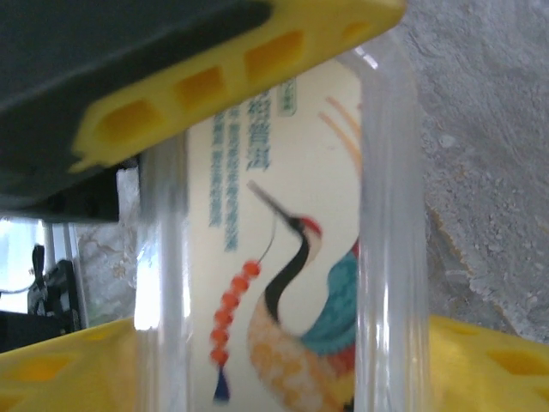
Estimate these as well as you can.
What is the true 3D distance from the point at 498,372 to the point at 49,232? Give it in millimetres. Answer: The distance is about 524 millimetres.
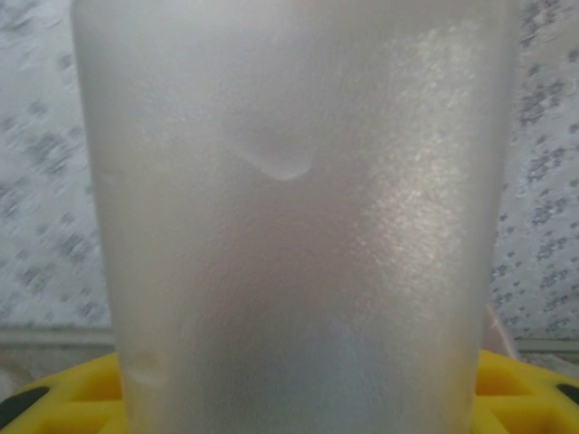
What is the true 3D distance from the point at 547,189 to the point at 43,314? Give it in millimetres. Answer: The distance is about 681 millimetres.
